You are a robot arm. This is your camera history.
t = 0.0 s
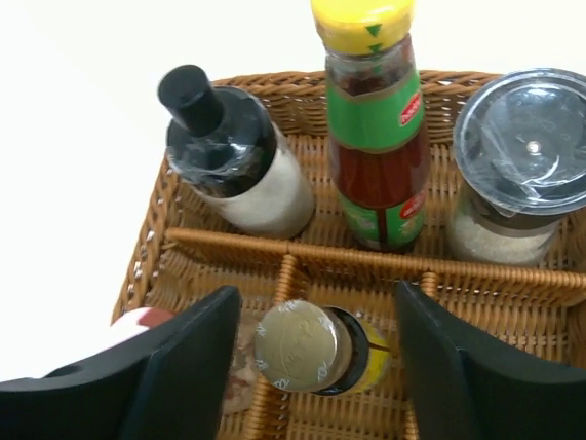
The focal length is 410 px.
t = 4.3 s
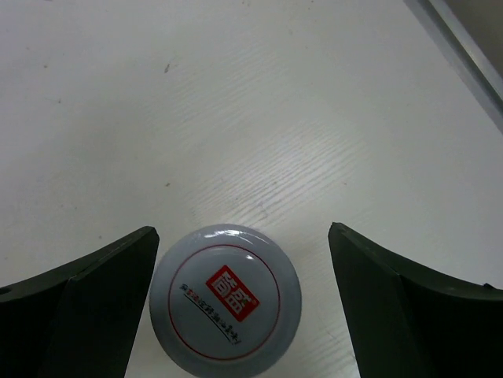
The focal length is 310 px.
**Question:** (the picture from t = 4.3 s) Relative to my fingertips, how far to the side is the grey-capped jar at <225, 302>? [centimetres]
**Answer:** Left 0.6 centimetres.

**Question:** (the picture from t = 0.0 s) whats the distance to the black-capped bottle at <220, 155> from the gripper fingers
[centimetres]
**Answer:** 9.5 centimetres.

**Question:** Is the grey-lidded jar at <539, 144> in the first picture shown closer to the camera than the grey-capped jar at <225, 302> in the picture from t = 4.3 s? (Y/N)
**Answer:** N.

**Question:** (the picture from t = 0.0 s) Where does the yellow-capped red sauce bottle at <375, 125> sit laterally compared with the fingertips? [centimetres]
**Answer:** Right 2.3 centimetres.

